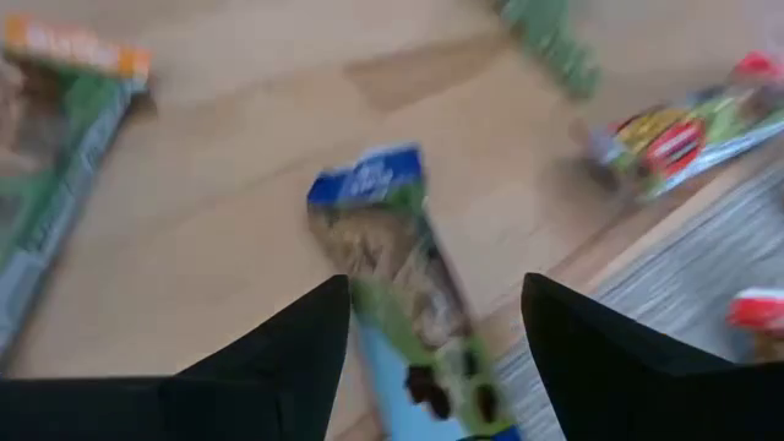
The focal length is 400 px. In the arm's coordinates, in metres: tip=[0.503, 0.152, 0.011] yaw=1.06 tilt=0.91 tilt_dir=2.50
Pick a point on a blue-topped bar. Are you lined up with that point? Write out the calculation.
Blue-topped bar: at (392, 265)
Spot straight below the gripper: (427, 304)
Gap right in the image ≈ -0.011 m
Gap up in the image ≈ 0.012 m
Image right, in the arm's axes = (cos(yaw), sin(yaw)) = (cos(1.06), sin(1.06)) = (0.489, 0.872)
Image up, in the arm's axes = (-sin(yaw), cos(yaw)) = (-0.872, 0.489)
Move = gap right × image right + gap up × image up = -0.011 × (0.489, 0.872) + 0.012 × (-0.872, 0.489) = (-0.016, -0.004) m
Goal = tip + move = (0.503, 0.152) + (-0.016, -0.004) = (0.487, 0.148) m
Distance to move = √((-0.016)² + (-0.004)²) = 0.016 m
Lined up (within 0.02 m)? 0.016 < 0.02, so yes
